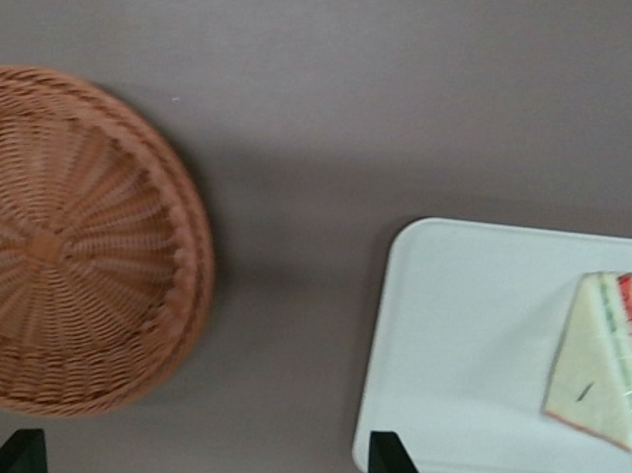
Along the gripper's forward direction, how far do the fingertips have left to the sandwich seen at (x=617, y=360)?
About 26.3 cm.
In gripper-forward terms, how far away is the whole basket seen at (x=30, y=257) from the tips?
About 32.0 cm.
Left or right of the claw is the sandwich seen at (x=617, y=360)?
Right.
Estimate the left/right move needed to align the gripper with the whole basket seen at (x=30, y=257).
18.0 cm left.
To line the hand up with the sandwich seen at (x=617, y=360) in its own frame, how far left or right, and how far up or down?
30.6 cm right, then 7.1 cm down.
